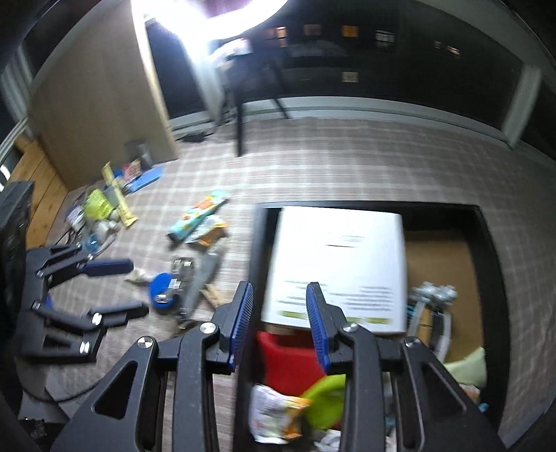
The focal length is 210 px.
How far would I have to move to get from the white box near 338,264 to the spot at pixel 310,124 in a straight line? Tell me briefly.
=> Roughly 0.336 meters in a straight line.
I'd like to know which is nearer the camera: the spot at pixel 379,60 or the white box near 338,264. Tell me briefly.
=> The white box near 338,264, I think.
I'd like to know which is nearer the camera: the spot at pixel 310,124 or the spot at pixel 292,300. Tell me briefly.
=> The nearer one is the spot at pixel 292,300.
